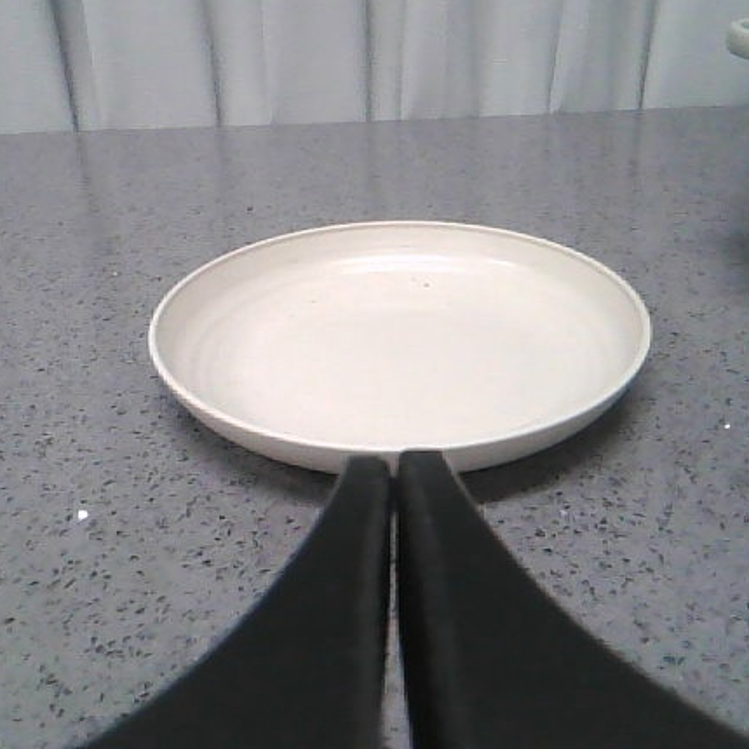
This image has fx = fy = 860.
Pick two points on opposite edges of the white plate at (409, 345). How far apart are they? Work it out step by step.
True size ≈ 18.4 cm
Endpoints: (150, 349), (648, 342)
Size in pixels = √((648 - 150)² + (349 - 342)²) = 498 px
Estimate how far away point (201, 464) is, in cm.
30.0
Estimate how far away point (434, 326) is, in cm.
37.9
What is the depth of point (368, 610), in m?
0.078
